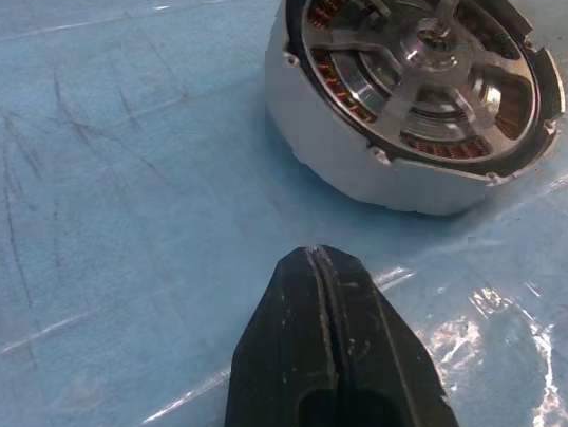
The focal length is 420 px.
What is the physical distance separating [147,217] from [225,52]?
0.309 ft

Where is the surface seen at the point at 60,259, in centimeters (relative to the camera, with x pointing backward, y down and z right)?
(-11.5, 1.3, -6.4)

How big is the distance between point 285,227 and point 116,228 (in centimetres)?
5.1

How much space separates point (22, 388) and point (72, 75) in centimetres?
12.4

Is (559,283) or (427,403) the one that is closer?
(427,403)

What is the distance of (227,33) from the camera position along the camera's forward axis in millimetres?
194

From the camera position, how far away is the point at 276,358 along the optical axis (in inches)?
2.38

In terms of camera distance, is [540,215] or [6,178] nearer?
[6,178]

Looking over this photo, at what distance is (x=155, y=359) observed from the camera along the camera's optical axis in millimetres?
101

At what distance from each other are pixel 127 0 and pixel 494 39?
16.8 centimetres

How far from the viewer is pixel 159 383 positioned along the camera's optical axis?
99mm

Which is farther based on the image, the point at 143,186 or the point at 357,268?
the point at 143,186

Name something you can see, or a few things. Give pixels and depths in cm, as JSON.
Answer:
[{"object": "spoked rotor", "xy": [423, 55], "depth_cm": 12.5}, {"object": "motor housing", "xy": [415, 84], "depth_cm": 12.2}]

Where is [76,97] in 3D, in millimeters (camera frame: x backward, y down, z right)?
(-157, -45, -80)

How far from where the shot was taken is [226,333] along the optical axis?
108 millimetres

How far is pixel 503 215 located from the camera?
0.482 ft

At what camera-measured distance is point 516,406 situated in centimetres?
10.8

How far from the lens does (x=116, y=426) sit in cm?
9.2
